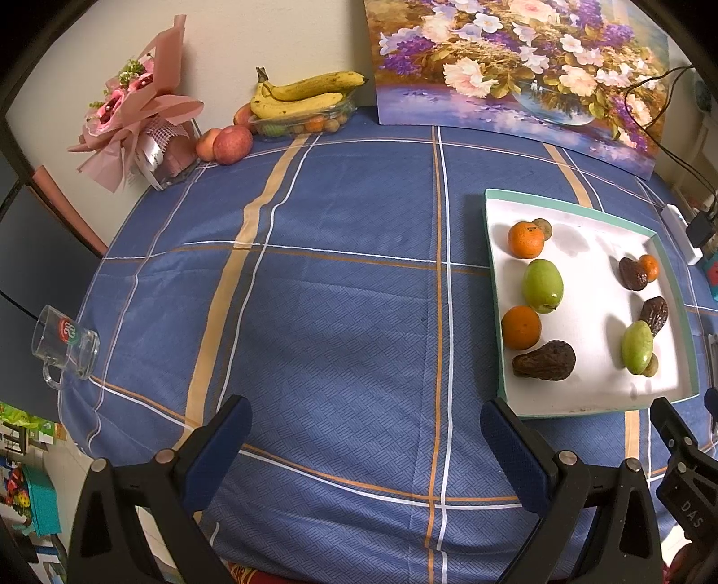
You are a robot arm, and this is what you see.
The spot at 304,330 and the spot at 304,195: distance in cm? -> 18.8
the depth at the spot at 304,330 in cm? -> 24.5
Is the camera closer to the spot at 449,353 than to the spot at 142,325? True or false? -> true
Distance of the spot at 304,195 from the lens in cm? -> 32.5
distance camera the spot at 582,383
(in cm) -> 18.5
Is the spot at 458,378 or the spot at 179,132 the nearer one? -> spot at 458,378
